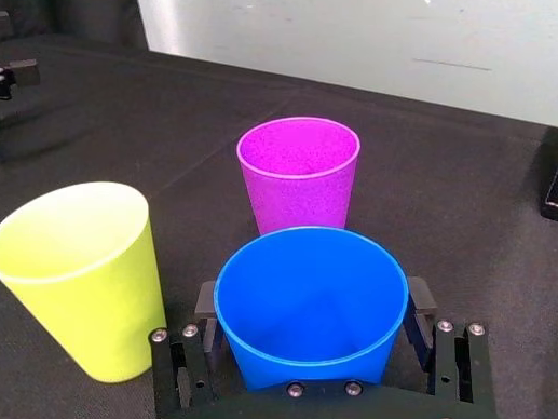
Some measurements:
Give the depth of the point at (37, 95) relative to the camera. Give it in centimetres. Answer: 52.8 cm
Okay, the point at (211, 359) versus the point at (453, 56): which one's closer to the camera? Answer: the point at (211, 359)
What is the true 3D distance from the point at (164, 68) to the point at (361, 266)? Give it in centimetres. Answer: 49.6 cm
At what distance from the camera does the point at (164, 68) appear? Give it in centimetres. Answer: 58.0 cm
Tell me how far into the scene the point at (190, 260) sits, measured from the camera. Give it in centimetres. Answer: 27.5 cm
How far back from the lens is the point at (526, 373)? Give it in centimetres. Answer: 19.8 cm
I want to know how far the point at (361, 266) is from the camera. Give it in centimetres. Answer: 17.6 cm
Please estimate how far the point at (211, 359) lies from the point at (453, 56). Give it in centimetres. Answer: 64.0 cm
